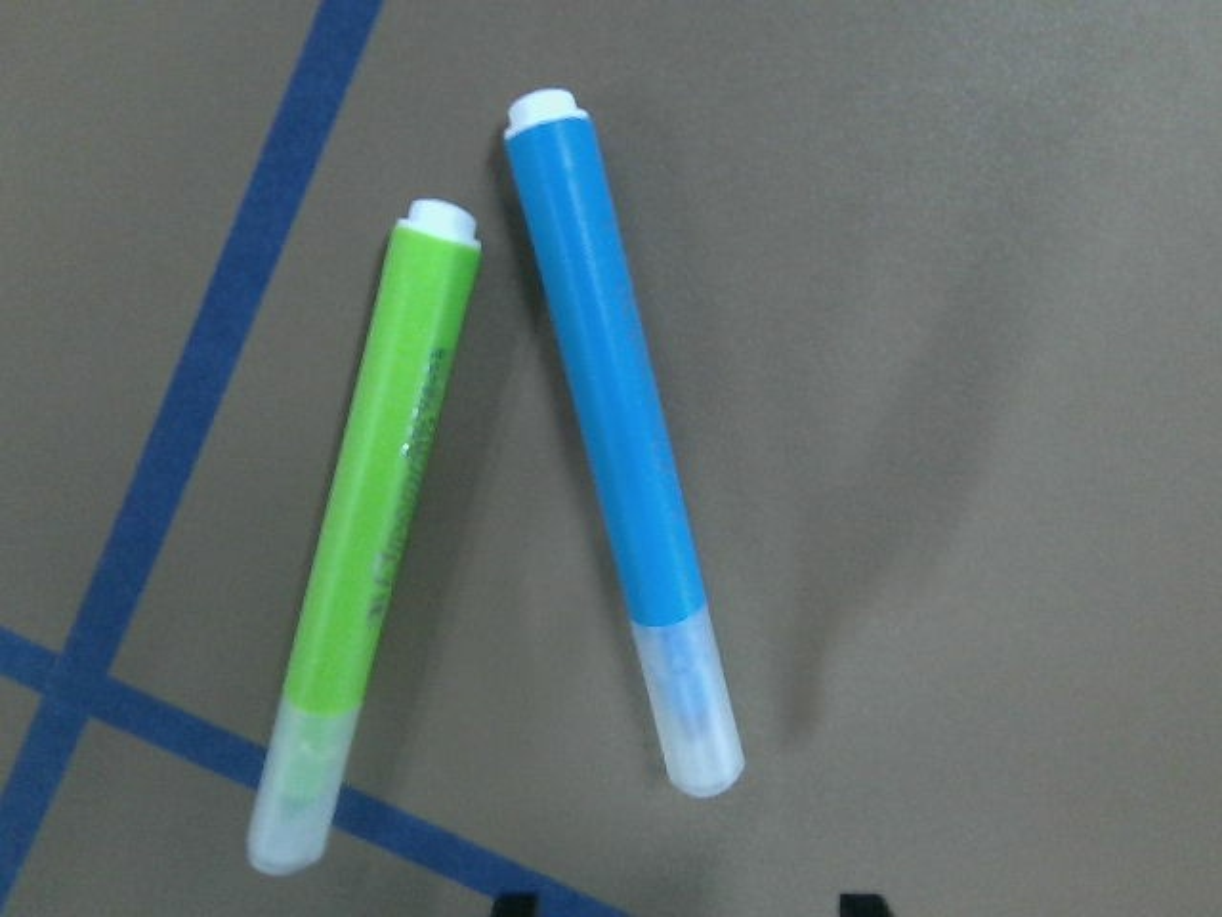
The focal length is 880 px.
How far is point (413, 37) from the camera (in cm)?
16.2
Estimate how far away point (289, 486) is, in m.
0.176
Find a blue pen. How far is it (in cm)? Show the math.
Position in the image: (548, 138)
Endpoints: (538, 90), (718, 791)
Size in pixels = √((718 - 538)² + (791 - 90)²) = 724 px
Physical size ≈ 13.6 cm
Depth = focal length · physical size / size in pixels = 880 · 13.6 / 724 = 16.5 cm
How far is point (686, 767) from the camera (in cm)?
17.1
